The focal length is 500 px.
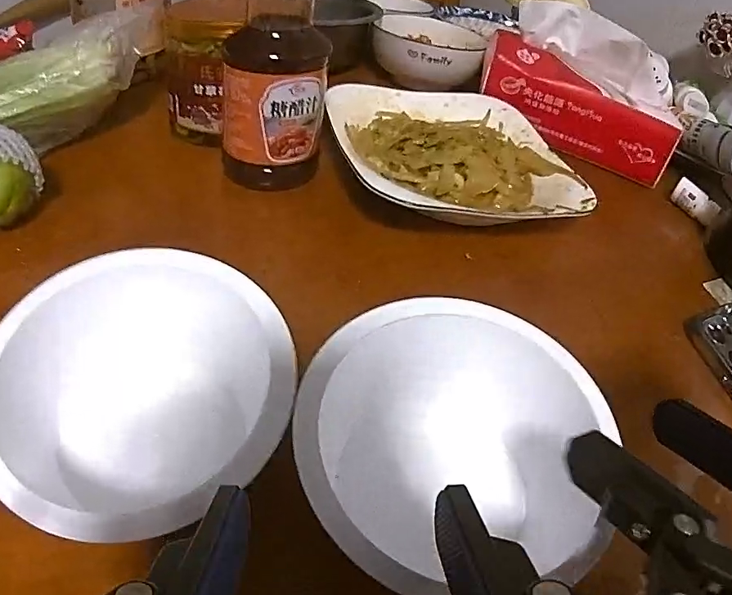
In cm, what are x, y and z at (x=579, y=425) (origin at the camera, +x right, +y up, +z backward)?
(7.3, -4.2, -15.5)

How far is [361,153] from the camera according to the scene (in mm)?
313

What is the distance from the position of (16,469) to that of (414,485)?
12.4 centimetres

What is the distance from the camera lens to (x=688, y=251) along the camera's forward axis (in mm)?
351

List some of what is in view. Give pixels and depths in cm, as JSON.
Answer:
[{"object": "sauce bottle", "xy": [275, 75], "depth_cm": 24.7}]

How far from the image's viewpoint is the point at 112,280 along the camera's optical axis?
167mm

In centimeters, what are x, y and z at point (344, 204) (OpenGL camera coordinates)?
(-1.3, 5.7, -30.4)

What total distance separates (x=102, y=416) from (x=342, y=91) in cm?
28.1

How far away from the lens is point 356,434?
0.15m

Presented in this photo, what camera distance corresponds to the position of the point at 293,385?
0.481 feet

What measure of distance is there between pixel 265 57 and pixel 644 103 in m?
0.32

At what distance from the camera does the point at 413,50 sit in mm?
401

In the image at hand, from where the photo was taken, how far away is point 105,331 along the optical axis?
0.553ft

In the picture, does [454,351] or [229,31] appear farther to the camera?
[229,31]

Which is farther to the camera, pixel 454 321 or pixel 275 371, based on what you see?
pixel 454 321

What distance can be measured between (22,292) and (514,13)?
67.1 centimetres

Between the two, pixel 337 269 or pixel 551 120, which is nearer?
pixel 337 269

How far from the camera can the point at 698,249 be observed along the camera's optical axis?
0.36 metres
